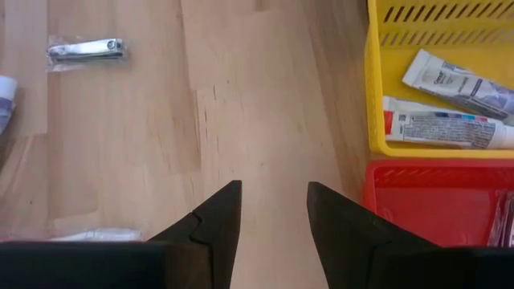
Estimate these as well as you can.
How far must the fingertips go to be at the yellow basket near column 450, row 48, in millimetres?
209 mm
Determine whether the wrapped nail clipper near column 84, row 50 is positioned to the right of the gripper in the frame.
No
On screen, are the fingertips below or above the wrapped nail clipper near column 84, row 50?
Below
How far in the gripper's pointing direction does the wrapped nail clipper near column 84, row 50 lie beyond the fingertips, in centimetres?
15.6 cm
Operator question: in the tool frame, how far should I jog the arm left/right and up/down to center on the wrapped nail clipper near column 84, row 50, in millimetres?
Left 168 mm; up 55 mm
